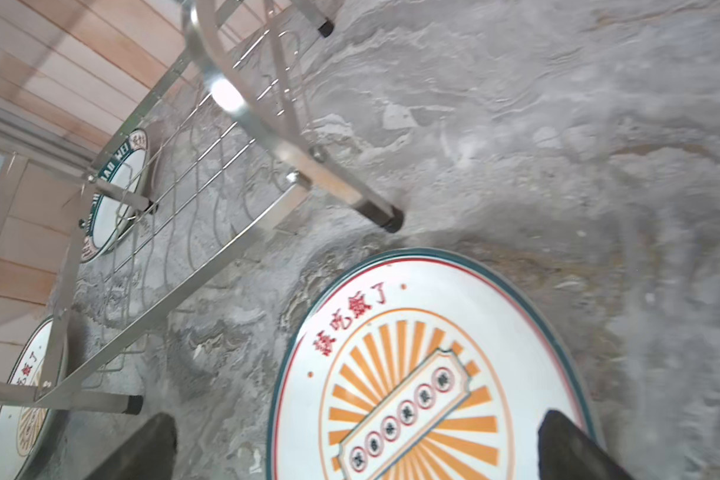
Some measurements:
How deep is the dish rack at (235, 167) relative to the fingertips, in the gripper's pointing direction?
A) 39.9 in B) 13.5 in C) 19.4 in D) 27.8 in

B

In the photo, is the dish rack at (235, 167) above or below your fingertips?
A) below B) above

B

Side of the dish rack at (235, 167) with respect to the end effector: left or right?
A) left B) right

A

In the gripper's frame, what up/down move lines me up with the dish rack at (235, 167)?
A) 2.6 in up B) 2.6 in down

B

